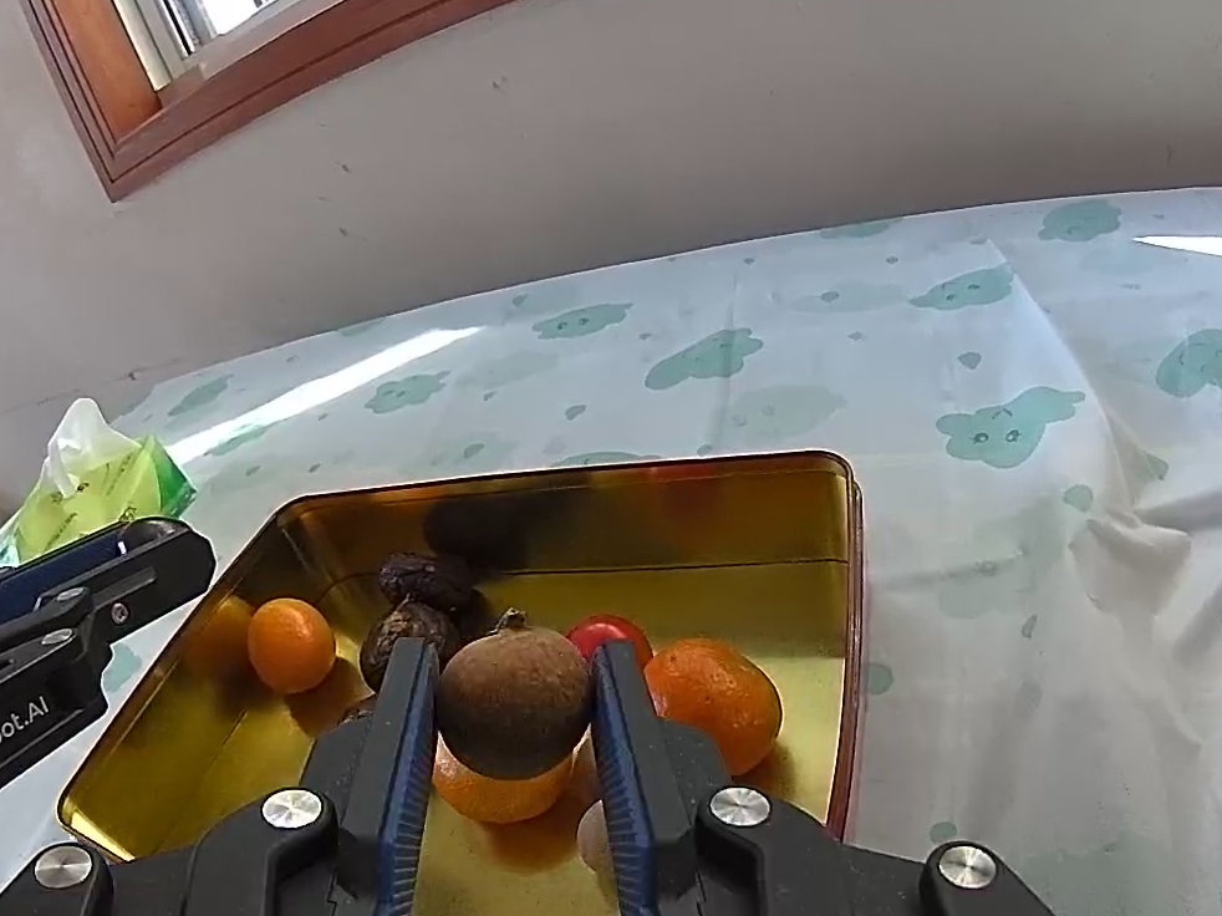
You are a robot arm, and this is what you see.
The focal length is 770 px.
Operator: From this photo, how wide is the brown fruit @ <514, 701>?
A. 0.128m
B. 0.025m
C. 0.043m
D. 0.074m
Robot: B
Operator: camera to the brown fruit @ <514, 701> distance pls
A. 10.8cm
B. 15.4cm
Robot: A
